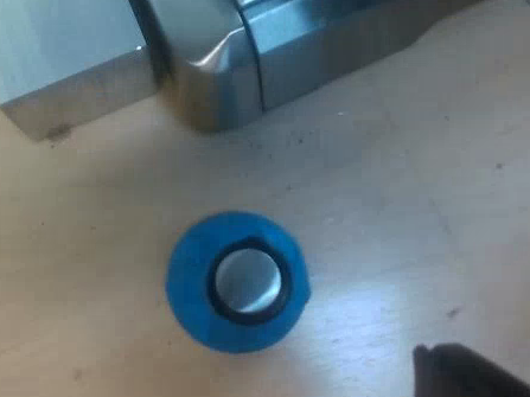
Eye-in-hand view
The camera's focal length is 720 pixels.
<question>the blue tamper how wide
In millimeters, please. A rough figure will do. Digits only.</question>
<answer>50</answer>
